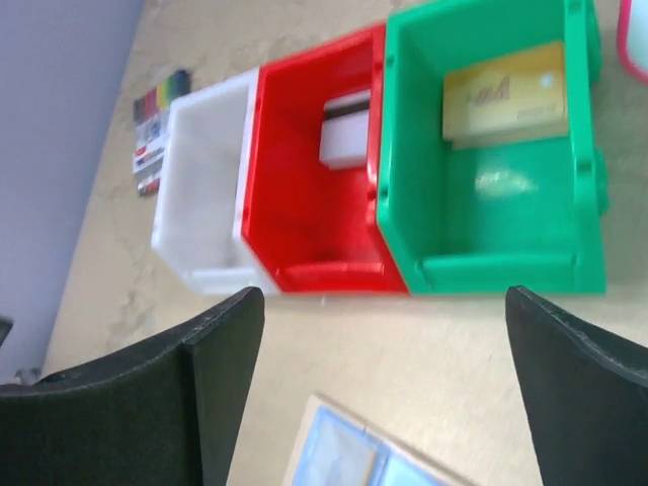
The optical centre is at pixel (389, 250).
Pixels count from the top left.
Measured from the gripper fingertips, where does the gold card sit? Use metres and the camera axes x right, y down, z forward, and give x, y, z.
[0.082, -0.121, 0.154]
